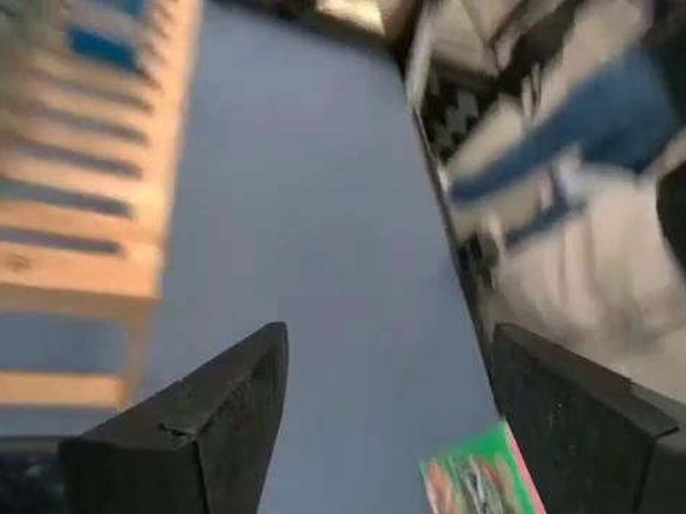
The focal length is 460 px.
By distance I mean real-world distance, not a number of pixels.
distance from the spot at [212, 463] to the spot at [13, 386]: 31.9cm
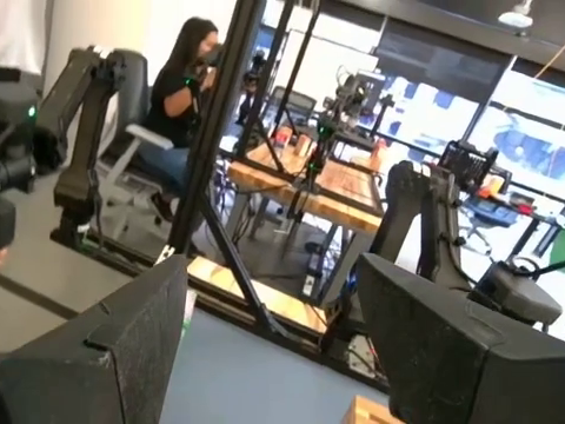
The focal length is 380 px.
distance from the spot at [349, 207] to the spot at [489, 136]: 356.7cm
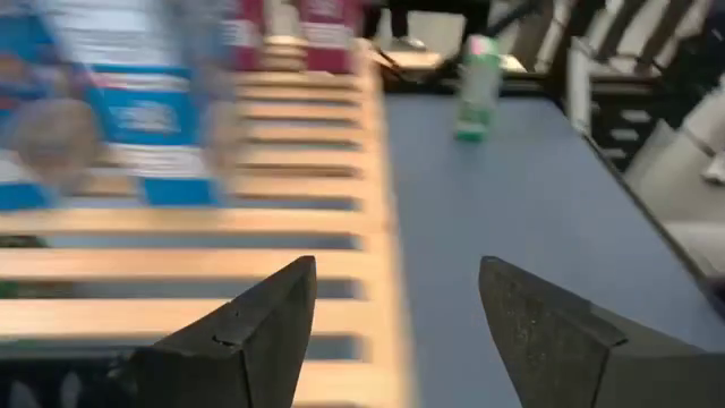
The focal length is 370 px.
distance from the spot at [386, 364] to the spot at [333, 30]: 24.6cm
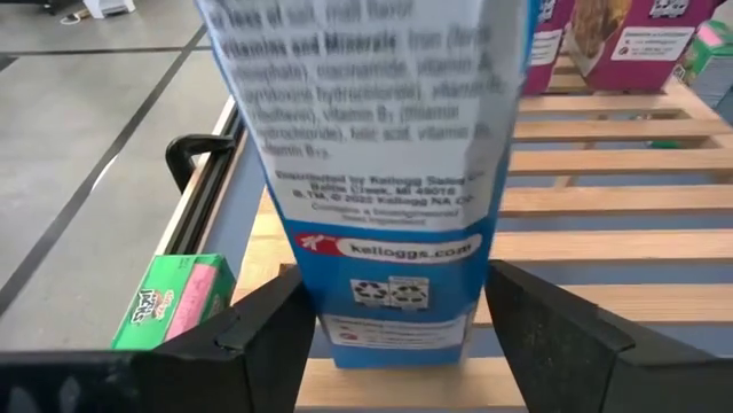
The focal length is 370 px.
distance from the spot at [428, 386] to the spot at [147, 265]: 150.8cm
